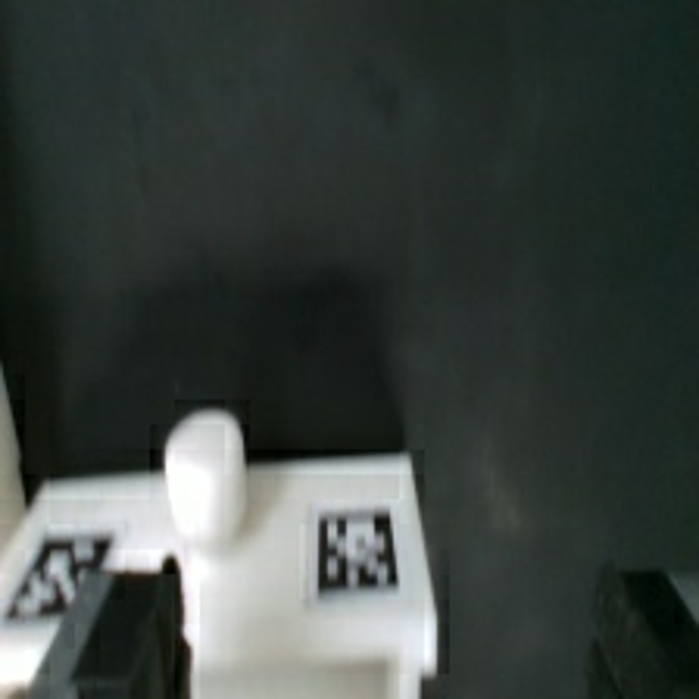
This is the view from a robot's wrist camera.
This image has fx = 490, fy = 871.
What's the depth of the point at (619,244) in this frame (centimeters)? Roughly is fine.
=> 15 cm
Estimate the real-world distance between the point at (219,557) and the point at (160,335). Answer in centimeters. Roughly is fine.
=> 4 cm
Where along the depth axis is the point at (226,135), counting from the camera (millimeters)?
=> 135 mm
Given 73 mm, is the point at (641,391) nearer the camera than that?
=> no
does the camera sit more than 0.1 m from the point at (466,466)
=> yes
